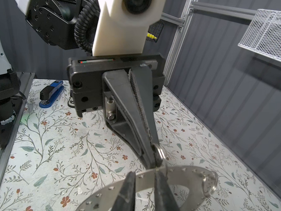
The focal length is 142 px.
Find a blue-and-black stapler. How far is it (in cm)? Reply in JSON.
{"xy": [52, 93], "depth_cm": 52.6}
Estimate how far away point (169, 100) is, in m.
0.807
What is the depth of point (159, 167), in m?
0.101
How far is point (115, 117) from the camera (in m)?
0.151
